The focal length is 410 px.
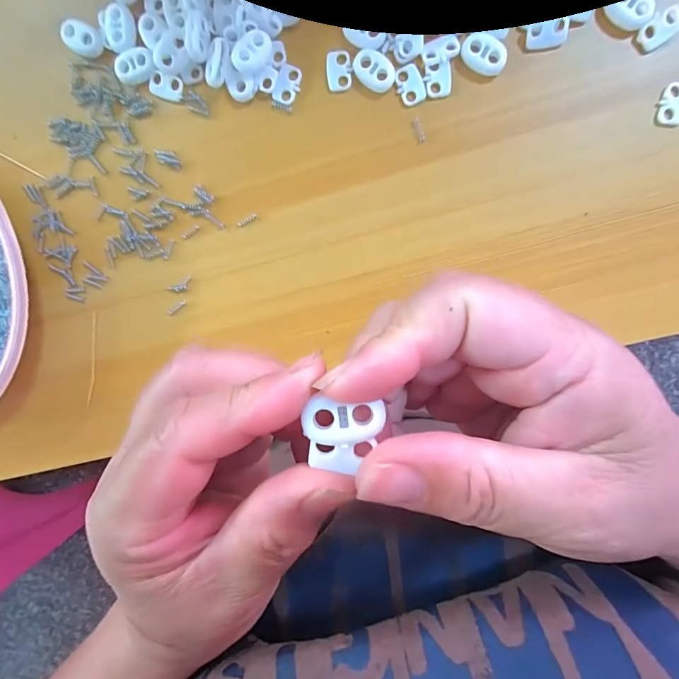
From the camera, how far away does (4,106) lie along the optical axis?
0.236 m

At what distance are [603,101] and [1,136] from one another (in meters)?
0.326

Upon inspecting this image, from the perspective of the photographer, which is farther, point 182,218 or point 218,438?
point 182,218

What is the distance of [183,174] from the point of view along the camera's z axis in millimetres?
228

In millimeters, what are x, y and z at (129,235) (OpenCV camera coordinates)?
(-120, -59, 235)

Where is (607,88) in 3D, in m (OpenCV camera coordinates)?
(0.131, -0.123, 0.201)

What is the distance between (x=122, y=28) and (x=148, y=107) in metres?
0.038

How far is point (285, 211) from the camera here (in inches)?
8.85

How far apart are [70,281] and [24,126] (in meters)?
0.090

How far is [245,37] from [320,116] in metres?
0.050

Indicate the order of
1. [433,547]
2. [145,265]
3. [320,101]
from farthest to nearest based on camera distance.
[145,265] > [320,101] > [433,547]

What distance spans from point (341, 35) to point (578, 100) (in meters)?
0.122

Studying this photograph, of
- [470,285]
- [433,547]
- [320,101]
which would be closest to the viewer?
[470,285]

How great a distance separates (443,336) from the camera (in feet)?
0.322

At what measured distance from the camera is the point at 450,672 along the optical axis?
0.139m

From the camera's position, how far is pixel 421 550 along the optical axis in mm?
191

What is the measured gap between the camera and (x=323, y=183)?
0.220 metres

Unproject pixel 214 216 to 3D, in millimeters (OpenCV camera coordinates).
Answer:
(-70, -69, 230)

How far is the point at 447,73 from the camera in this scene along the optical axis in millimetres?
205

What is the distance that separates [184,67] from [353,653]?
277mm

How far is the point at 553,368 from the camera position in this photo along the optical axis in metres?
0.097

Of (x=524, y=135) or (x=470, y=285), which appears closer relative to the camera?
(x=470, y=285)

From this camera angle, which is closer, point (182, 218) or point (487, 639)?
point (487, 639)
